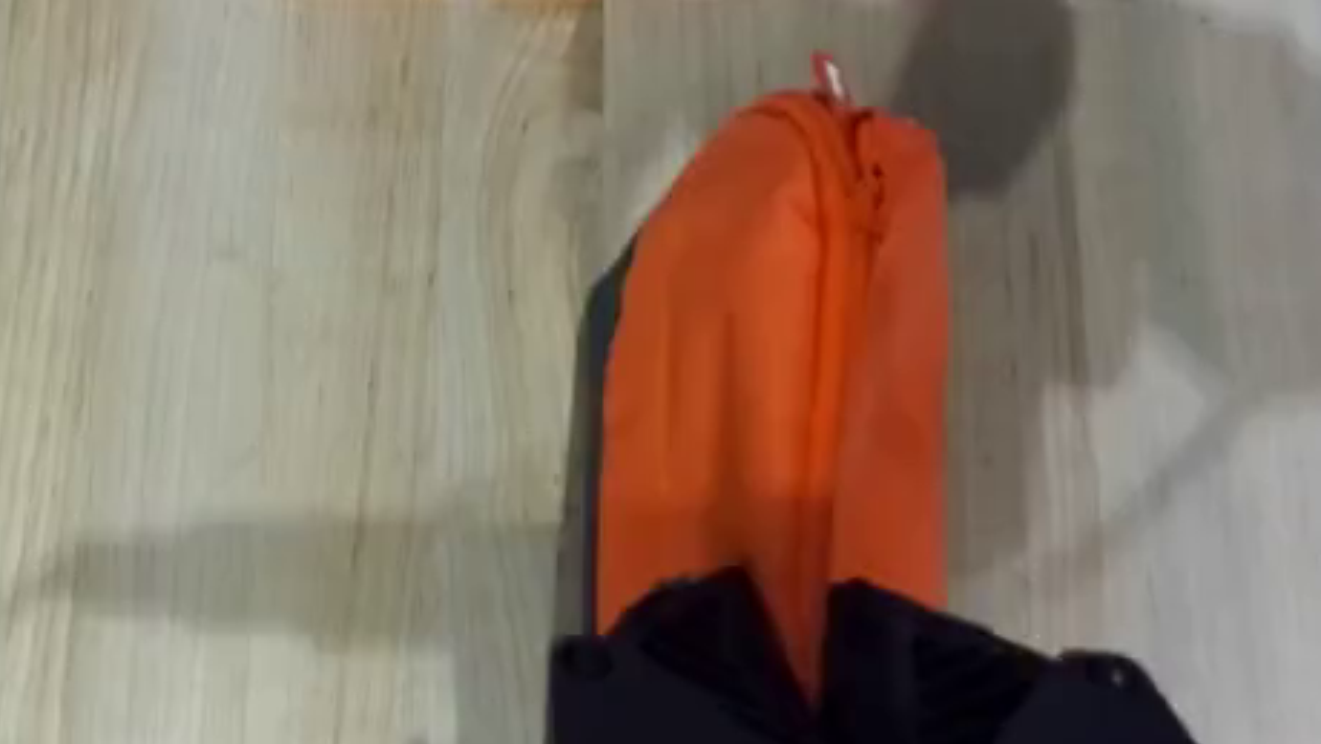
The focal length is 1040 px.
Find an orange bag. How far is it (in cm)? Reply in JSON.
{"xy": [779, 337], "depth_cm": 20.4}
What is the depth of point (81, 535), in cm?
27.2
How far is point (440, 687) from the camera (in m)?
0.270
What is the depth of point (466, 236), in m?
0.290
